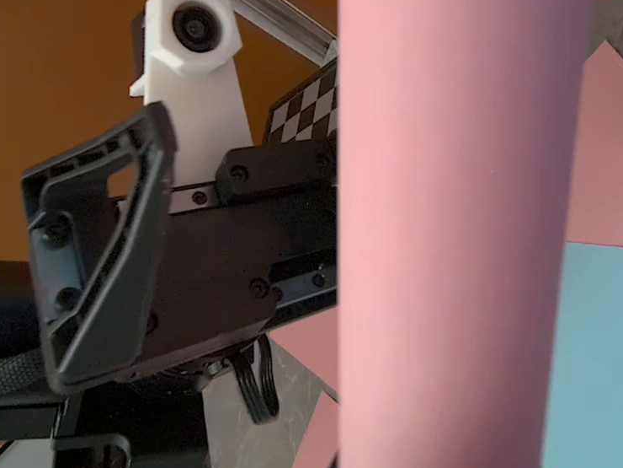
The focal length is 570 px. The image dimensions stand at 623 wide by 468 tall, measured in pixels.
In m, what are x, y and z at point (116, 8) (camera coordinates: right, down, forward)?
(-0.247, -0.276, 0.770)

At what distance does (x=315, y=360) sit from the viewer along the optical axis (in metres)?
0.62

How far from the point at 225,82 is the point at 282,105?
0.56m

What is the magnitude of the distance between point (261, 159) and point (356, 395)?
200 millimetres

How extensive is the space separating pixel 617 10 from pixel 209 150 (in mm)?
370

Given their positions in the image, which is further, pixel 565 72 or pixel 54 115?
pixel 54 115

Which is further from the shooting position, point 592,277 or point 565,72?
point 592,277

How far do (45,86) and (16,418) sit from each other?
21.73 inches

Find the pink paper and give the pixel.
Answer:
(455, 154)

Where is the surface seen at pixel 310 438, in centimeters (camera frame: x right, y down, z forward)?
(0.6, 17.4, 58.9)

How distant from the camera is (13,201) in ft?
2.52

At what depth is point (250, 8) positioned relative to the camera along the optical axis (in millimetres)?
829

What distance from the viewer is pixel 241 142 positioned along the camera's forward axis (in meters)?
0.27

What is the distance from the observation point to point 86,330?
18.5 cm

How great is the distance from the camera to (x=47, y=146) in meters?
0.77

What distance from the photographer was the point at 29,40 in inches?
28.99

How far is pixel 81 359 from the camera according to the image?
0.19 m
